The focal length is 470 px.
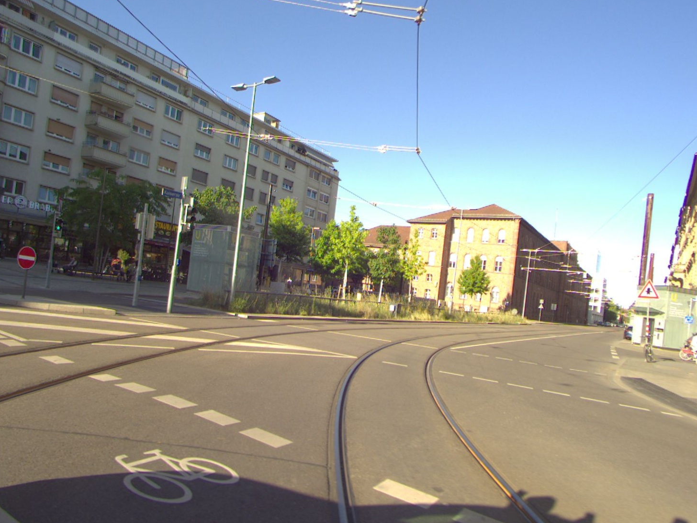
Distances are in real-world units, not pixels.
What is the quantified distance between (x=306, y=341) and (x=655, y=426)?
27.2 feet

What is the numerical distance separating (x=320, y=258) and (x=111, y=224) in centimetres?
2306

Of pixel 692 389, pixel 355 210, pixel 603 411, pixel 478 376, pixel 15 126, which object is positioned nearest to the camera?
pixel 603 411

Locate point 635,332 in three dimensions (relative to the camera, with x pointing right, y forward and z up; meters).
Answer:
(25.84, 42.56, -6.18)

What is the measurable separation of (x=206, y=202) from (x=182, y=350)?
110ft

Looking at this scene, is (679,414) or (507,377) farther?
(507,377)

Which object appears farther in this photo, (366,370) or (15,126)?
(15,126)

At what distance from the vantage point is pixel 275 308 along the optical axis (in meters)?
19.9

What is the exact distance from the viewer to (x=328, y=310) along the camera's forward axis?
23.9 m

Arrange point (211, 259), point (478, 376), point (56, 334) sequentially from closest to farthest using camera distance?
point (56, 334) → point (478, 376) → point (211, 259)

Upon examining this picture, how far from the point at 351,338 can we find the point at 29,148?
37.3 meters

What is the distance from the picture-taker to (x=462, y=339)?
70.6 feet

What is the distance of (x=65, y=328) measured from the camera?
999 centimetres

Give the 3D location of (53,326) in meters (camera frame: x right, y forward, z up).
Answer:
(-6.37, 10.09, -1.37)

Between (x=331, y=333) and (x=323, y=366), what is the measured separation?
759 cm

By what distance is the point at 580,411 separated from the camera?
8.15 metres

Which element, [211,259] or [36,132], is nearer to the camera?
[211,259]

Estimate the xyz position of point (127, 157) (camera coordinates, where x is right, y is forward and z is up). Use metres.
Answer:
(-21.64, 46.42, 9.75)

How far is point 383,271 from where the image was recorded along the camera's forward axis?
50727 millimetres

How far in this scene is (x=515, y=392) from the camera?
9201mm

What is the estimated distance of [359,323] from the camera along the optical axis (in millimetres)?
23342

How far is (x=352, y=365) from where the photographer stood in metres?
10.0

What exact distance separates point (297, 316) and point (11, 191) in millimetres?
31696
